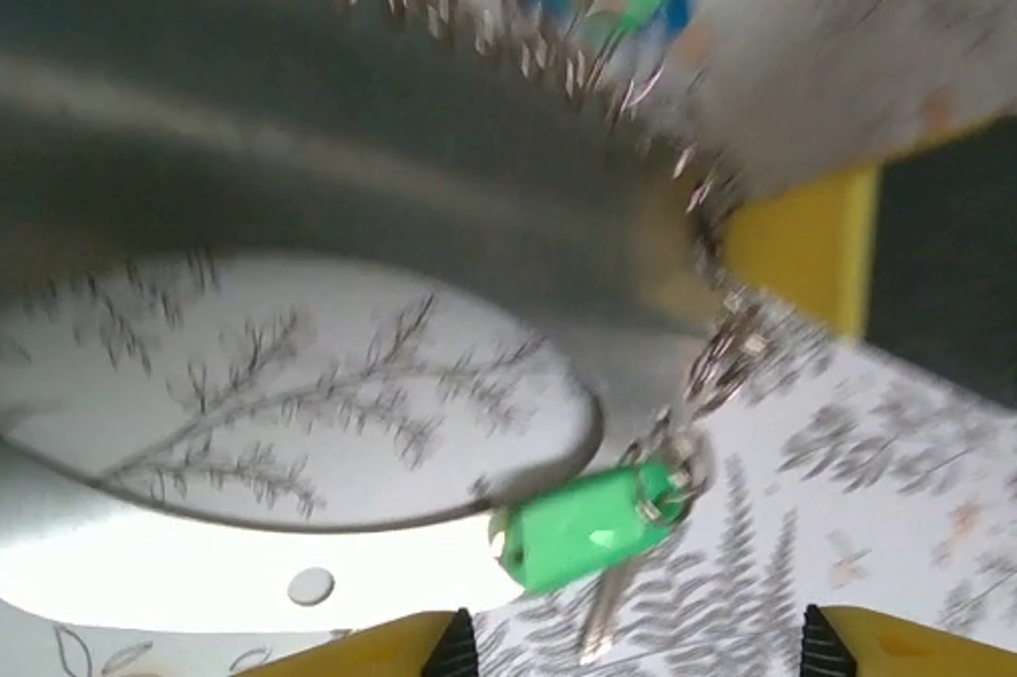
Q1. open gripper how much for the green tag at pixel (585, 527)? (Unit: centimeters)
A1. 2.1 centimetres

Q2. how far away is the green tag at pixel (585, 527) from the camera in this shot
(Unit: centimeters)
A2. 17.5 centimetres

